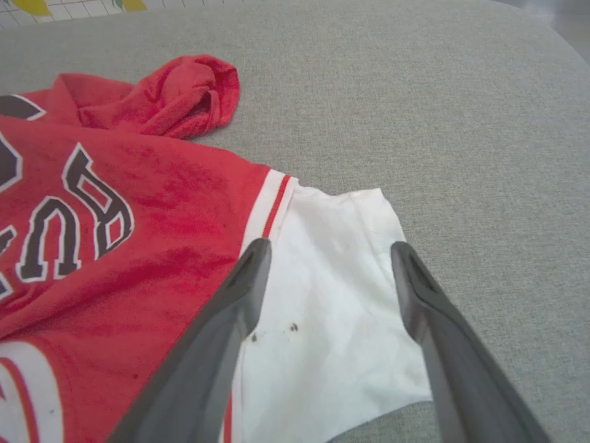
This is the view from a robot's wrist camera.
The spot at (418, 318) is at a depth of 81 mm.
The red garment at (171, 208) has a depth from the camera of 182 mm.
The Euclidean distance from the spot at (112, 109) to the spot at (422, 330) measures 221 mm.
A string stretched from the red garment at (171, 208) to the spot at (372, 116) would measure 152 mm.
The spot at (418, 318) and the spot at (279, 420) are 94 mm apart.
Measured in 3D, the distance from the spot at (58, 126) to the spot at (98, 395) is 143 mm.
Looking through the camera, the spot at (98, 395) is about 147 mm away.
